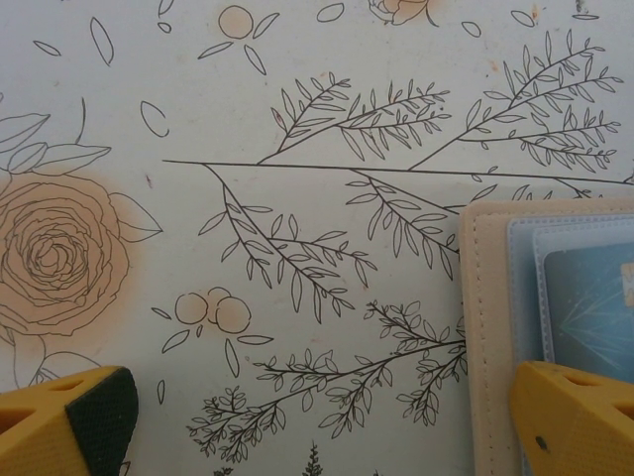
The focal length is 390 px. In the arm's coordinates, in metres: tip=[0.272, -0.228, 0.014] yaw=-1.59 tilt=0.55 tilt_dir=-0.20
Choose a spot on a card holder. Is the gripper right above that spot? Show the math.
Card holder: at (485, 327)
Going straight down, the gripper lands at: (318, 376)
Gap right in the picture ≈ 0.041 m
Gap up in the picture ≈ 0.012 m
Picture right, in the arm's axes = (cos(yaw), sin(yaw)) = (cos(-1.59), sin(-1.59)) = (-0.019, -1.000)
Picture up, in the arm's axes = (-sin(yaw), cos(yaw)) = (1.000, -0.019)
Move = gap right × picture right + gap up × picture up = 0.041 × (-0.019, -1.000) + 0.012 × (1.000, -0.019) = (0.011, -0.041) m
Goal = tip + move = (0.272, -0.228) + (0.011, -0.041) = (0.283, -0.269) m
Length of the move = √(0.011² + (-0.041)²) = 0.042 m
Lined up (within 0.02 m)? 0.042 ≥ 0.02, so no
